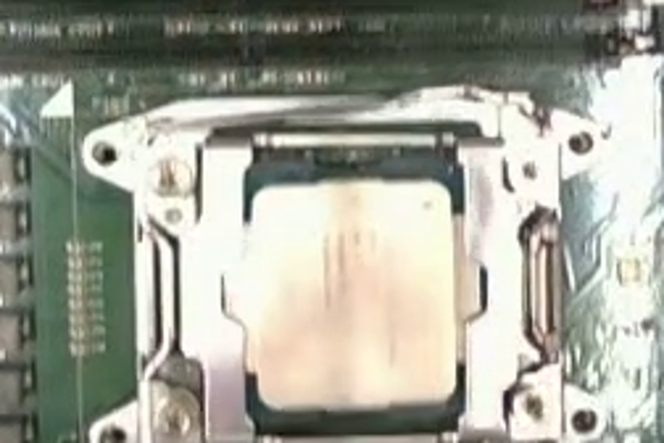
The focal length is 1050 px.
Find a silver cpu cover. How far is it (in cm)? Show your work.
Position in the image: (346, 257)
Edges: (138, 294), (562, 279)
Size in the image = sqrt((562 - 138)^2 + (294 - 279)^2) = 424 px
Real size ≈ 8.2 cm
Depth = focal length * real size / size in the image = 1050 * 8.2 / 424 = 20.3 cm
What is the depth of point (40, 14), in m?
0.200
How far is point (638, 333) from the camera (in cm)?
21.3
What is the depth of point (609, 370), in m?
0.212
